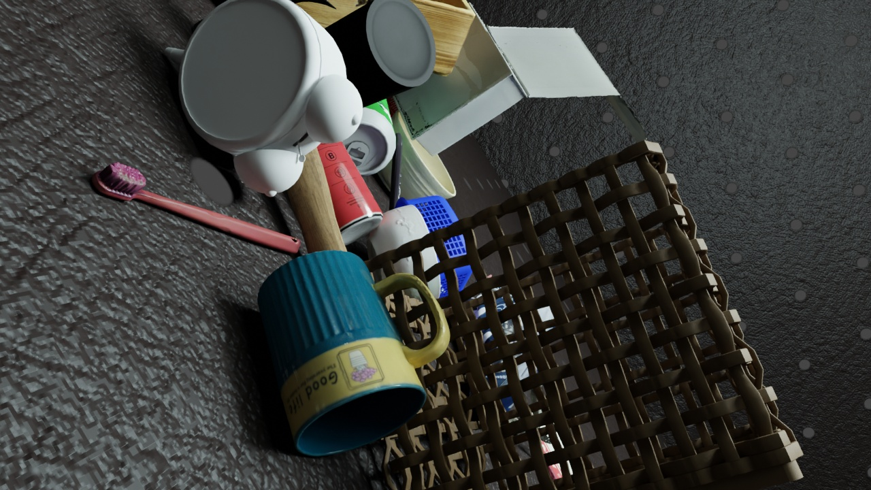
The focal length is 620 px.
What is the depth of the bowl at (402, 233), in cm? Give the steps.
Edge pixels: (389, 209), (418, 299)
Real size parallel to the image plane ≈ 9.6 cm
Size in pixels = √((418 - 389)² + (299 - 209)²) = 95 px
Depth = focal length · real size / size in pixels = 620 · 9.6 / 95 = 62.7 cm
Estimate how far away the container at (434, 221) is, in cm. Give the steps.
Edge pixels: (417, 197), (462, 289)
Real size parallel to the image plane ≈ 11.7 cm
Size in pixels = √((462 - 417)² + (289 - 197)²) = 102 px
Depth = focal length · real size / size in pixels = 620 · 11.7 / 102 = 71.1 cm
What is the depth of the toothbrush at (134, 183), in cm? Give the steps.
Edge pixels: (93, 173), (301, 243)
Real size parallel to the image plane ≈ 15.1 cm
Size in pixels = √((301 - 93)² + (243 - 173)²) = 219 px
Depth = focal length · real size / size in pixels = 620 · 15.1 / 219 = 42.7 cm
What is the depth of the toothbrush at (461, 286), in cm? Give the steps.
Edge pixels: (458, 270), (476, 317)
Real size parallel to the image plane ≈ 6.3 cm
Size in pixels = √((476 - 458)² + (317 - 270)²) = 50 px
Depth = focal length · real size / size in pixels = 620 · 6.3 / 50 = 78.1 cm
